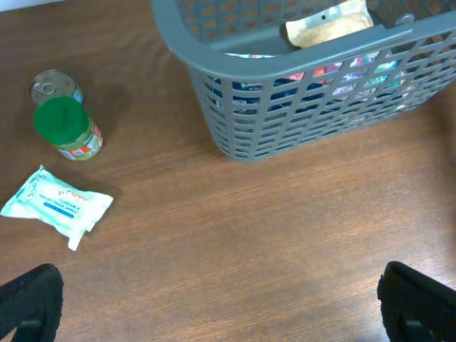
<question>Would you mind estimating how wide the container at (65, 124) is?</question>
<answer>2.4 in</answer>
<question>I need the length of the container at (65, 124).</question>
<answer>3.8 in</answer>
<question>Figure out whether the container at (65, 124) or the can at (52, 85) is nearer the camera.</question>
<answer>the container</answer>
